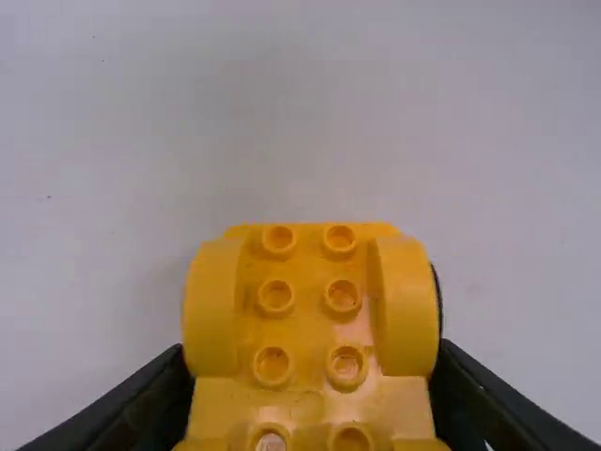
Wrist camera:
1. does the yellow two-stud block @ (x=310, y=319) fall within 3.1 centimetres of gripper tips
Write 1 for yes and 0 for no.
1
